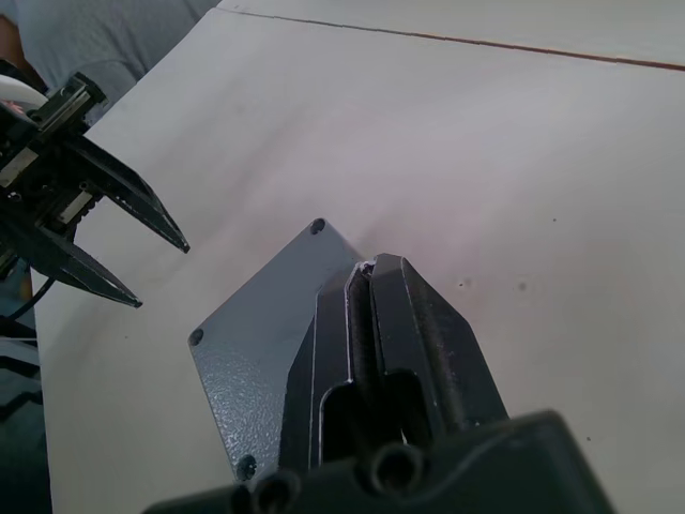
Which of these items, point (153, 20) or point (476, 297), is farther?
point (153, 20)

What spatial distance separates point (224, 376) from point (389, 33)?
300 millimetres

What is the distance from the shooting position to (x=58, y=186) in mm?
182

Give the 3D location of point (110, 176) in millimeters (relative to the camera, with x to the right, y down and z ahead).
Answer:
(-99, -33, 177)

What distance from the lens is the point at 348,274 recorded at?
0.102 m

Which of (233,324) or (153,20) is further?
(153,20)

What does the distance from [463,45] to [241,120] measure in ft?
0.612

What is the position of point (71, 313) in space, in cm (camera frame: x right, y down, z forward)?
(-20.7, 4.6, 31.7)

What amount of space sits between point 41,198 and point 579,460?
8.69 inches

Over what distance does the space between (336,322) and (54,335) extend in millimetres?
325

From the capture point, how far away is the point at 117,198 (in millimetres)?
190

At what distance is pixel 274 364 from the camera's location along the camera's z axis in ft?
0.414

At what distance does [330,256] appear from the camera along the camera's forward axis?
139 mm

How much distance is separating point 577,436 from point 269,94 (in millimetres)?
326

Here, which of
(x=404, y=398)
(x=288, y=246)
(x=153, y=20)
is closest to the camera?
(x=404, y=398)

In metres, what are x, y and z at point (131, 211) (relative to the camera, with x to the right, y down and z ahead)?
(-0.102, -0.020, 0.202)

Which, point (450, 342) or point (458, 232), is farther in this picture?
point (458, 232)

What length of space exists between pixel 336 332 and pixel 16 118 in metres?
0.176

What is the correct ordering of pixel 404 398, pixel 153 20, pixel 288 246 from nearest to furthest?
pixel 404 398, pixel 288 246, pixel 153 20

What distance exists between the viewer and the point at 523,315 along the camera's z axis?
15.2 centimetres

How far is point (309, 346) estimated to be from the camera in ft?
0.253

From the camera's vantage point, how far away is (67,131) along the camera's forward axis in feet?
0.535

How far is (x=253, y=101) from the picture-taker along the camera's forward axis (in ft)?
1.197
